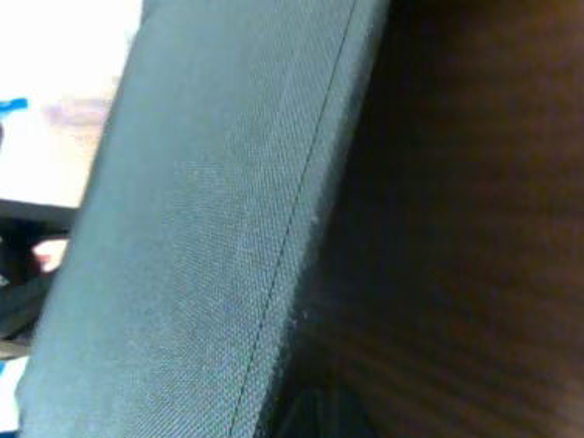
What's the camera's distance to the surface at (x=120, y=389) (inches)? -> 5.2
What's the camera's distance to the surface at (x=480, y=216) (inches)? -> 3.9
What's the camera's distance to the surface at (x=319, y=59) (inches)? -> 3.9
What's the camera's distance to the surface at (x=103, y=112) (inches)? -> 15.5
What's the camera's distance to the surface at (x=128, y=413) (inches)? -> 4.8
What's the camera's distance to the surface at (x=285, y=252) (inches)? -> 3.5
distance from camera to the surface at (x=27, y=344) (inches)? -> 10.2
